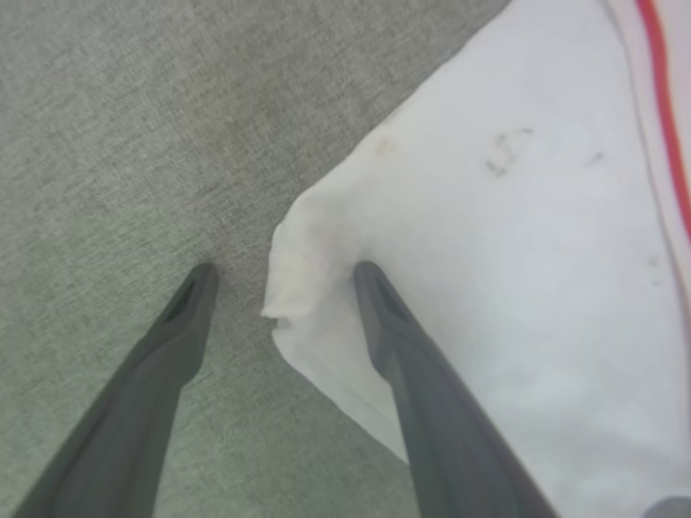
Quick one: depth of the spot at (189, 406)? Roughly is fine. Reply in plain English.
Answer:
10 centimeters.
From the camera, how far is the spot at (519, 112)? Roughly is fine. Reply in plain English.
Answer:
10 centimeters or so.
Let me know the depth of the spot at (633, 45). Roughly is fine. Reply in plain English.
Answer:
9 centimeters, roughly.
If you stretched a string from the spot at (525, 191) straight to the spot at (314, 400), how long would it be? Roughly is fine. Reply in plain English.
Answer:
About 8 centimeters.
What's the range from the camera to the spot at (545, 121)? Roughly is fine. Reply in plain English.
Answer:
About 10 centimeters.
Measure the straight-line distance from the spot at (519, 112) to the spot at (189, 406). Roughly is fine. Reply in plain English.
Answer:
They're about 12 centimeters apart.
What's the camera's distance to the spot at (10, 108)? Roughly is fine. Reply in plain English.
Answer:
Roughly 8 centimeters.
